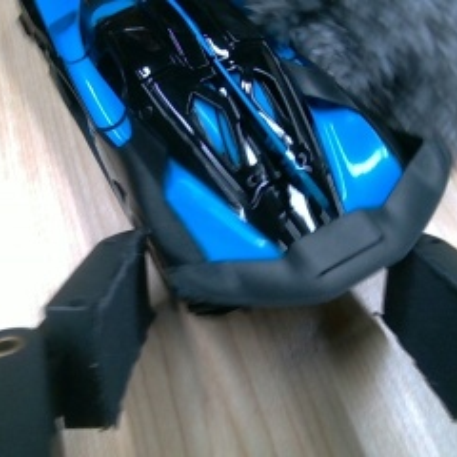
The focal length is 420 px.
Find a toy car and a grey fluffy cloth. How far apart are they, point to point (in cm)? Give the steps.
Toy car: pixel (280, 195), depth ~ 8.0 cm
Grey fluffy cloth: pixel (412, 52), depth ~ 9.3 cm
Gap in the image plane ~ 4.6 cm
Depth gap = 9.3 - 8.0 = 1.3 cm
Total distance = sqrt(gap in the image plane**2 + depth gap**2) = sqrt(4.6**2 + 1.3**2) = 4.8 cm
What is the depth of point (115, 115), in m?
0.088
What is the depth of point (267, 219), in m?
0.078
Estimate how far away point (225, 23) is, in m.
0.092
